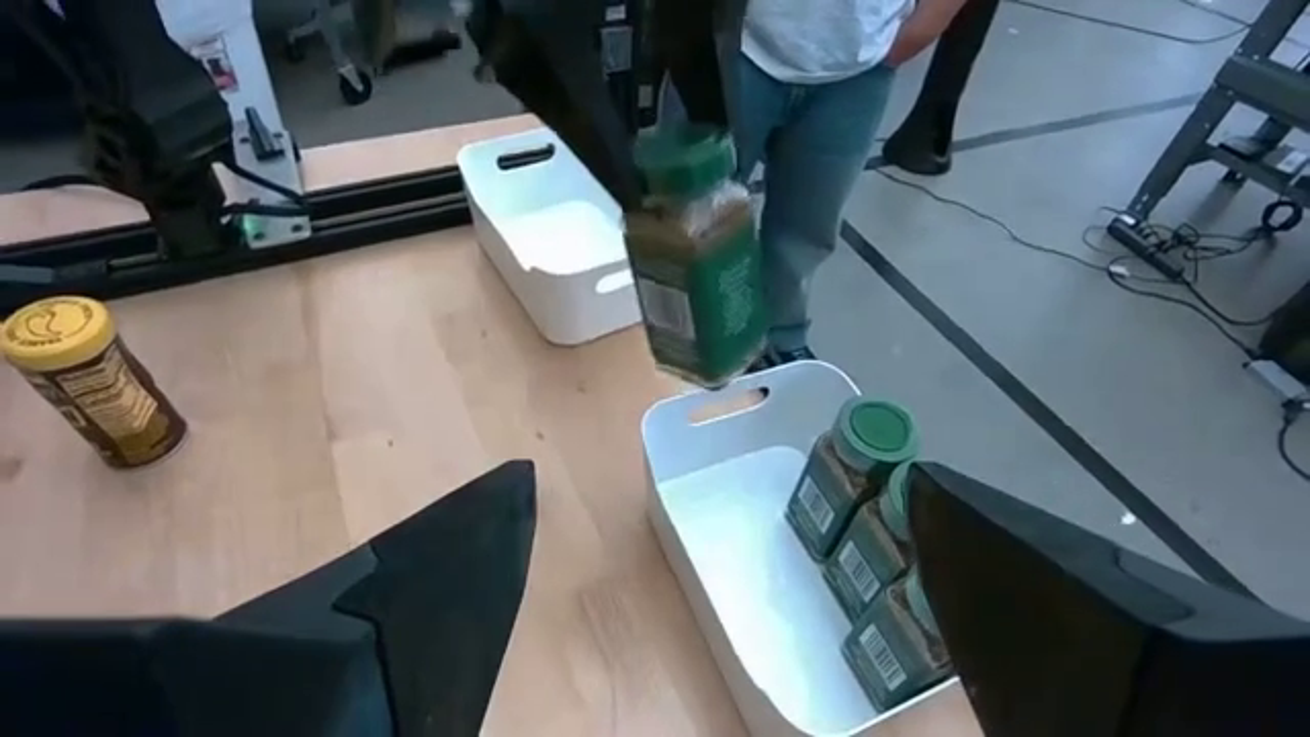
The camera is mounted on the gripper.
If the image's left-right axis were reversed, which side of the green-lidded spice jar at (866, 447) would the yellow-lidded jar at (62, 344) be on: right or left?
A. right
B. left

A

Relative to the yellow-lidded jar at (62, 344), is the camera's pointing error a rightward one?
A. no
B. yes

B

